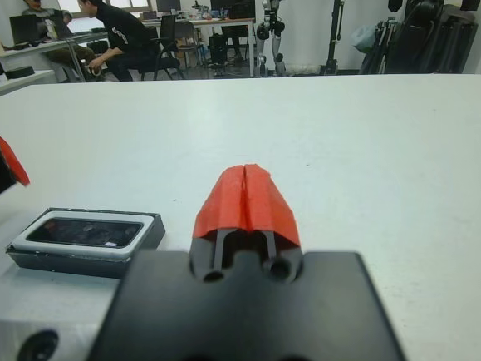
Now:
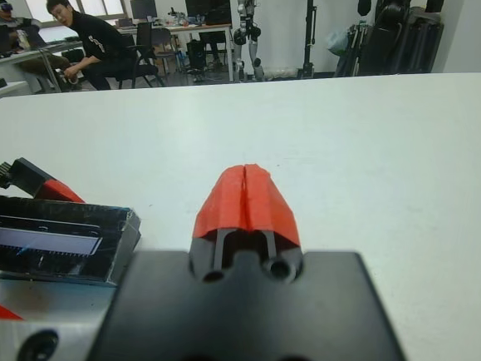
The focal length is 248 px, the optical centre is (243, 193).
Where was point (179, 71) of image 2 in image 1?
[200, 65]
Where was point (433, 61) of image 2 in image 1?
[464, 61]
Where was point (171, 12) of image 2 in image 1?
[195, 6]
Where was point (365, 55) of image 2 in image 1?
[392, 53]
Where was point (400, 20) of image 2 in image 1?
[432, 18]
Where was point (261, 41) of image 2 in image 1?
[284, 36]
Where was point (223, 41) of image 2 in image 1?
[246, 35]
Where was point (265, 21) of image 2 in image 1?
[290, 15]
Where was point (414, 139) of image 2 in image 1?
[451, 143]
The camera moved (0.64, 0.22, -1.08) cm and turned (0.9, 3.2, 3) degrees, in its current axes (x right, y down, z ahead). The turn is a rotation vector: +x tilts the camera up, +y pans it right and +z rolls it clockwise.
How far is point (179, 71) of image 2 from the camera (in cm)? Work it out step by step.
In image 1: (200, 65)
Lens distortion: small
Corrected for the turn = (200, 65) rotated by (-0.9, -3.2, -3) degrees = (179, 71)
Shift in x = 179 − 179 = 0 px, too small to triangulate
Depth by eye ≈ 346.0 cm
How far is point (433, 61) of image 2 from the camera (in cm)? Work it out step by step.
In image 1: (464, 61)
Lens distortion: too large to triangulate
Depth by eye ≈ 214.4 cm
